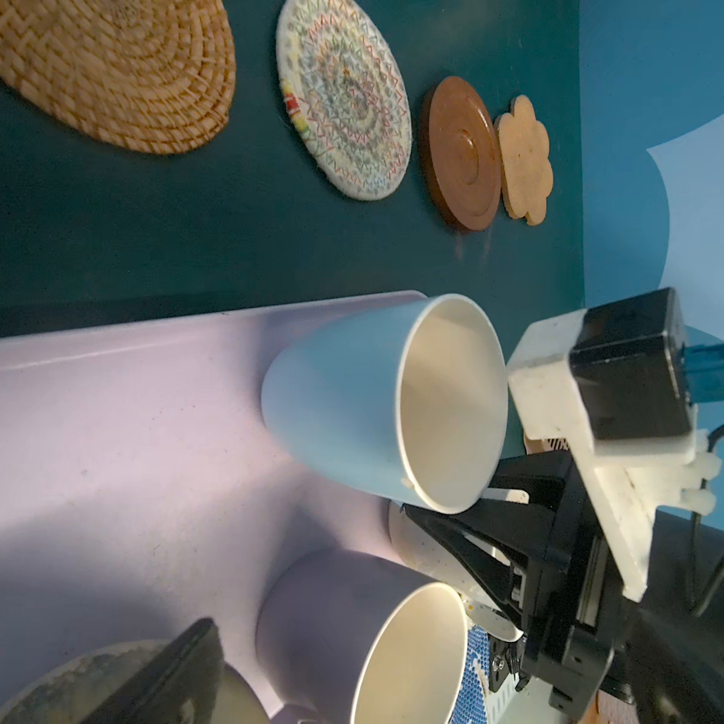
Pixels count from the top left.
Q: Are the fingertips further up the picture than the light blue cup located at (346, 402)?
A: No.
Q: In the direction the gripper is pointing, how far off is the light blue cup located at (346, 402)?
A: That'd be 8.2 centimeters.
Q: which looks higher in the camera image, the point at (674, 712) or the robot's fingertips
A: In the camera image, the robot's fingertips appear higher than the point at (674, 712).
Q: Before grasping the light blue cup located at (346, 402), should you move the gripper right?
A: No.
